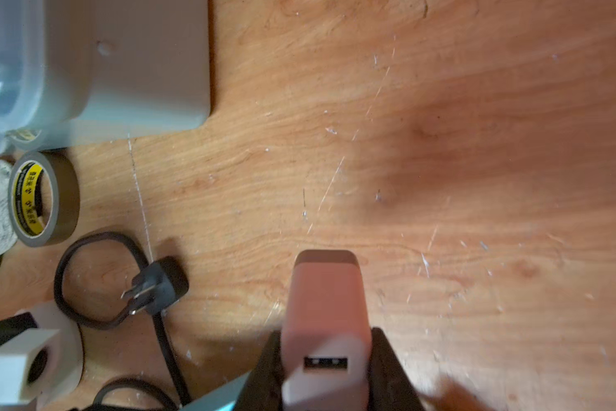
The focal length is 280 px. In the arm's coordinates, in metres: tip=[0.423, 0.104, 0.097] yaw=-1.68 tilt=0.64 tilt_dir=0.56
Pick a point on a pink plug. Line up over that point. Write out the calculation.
Pink plug: at (325, 300)
Going straight down, the gripper lands at: (327, 344)
Error right in the picture ≈ 0.006 m
Error up in the picture ≈ 0.019 m
Picture right, in the arm's axes = (cos(yaw), sin(yaw)) = (cos(-1.68), sin(-1.68)) = (-0.109, -0.994)
Picture up, in the arm's axes = (-sin(yaw), cos(yaw)) = (0.994, -0.109)
Move = error right × picture right + error up × picture up = 0.006 × (-0.109, -0.994) + 0.019 × (0.994, -0.109) = (0.018, -0.008) m
New position = tip + move = (0.423, 0.104) + (0.018, -0.008) = (0.441, 0.096) m
Length of the move = √(0.018² + (-0.008)²) = 0.01970 m
Lined up to begin with (within 0.02 m)? 0.01970 < 0.02, so yes
